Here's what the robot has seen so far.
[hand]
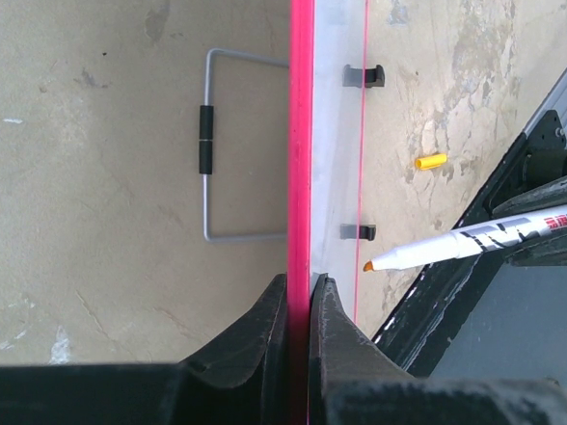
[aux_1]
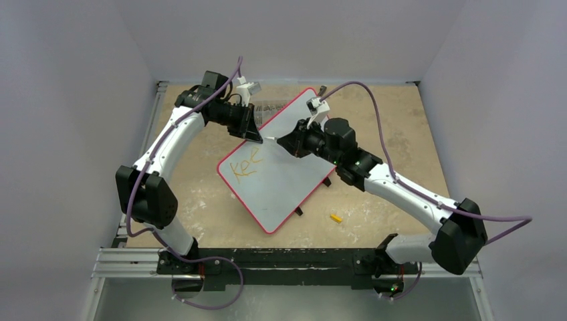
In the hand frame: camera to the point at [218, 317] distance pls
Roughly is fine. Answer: 36cm
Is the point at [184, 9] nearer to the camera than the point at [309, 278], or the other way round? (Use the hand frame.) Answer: the point at [309, 278]
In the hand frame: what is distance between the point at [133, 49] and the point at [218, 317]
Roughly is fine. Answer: 22cm
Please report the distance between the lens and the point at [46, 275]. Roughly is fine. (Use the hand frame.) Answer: 30cm
